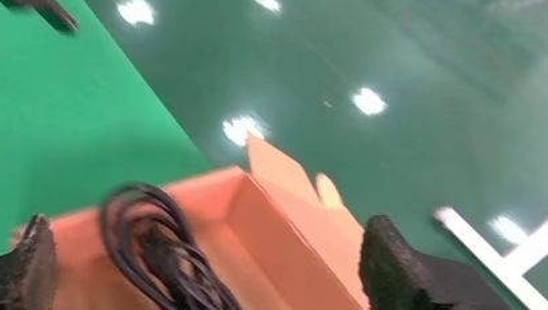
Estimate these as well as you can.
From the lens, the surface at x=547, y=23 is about 3.0 metres away.
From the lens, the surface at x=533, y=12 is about 3.1 metres away.
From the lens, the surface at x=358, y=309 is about 0.4 metres away.
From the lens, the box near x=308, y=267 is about 0.4 metres away.
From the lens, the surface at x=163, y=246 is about 0.4 metres away.
